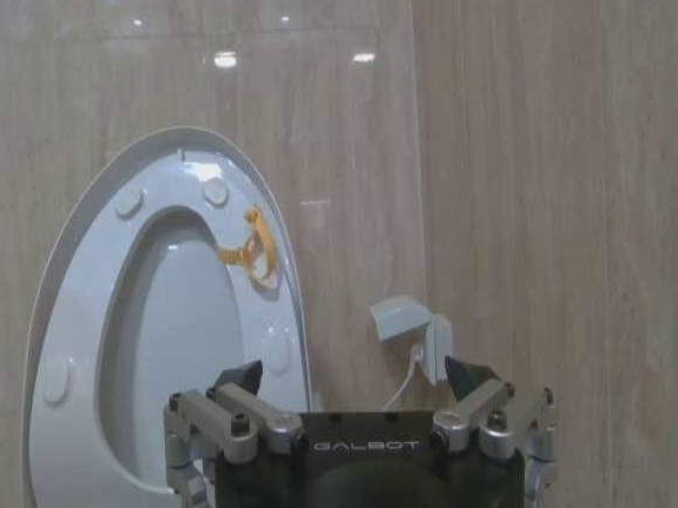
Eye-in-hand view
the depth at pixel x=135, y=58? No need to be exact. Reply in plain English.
It's roughly 0.82 m from the lens.

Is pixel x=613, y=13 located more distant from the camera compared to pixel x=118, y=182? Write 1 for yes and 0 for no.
0

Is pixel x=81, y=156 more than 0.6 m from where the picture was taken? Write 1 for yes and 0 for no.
1

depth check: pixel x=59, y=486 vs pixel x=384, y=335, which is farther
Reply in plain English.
Farther: pixel x=384, y=335

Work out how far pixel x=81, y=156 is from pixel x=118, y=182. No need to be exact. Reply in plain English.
0.31 m or so.

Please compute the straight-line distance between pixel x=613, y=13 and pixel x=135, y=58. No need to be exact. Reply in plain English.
Around 0.85 m.

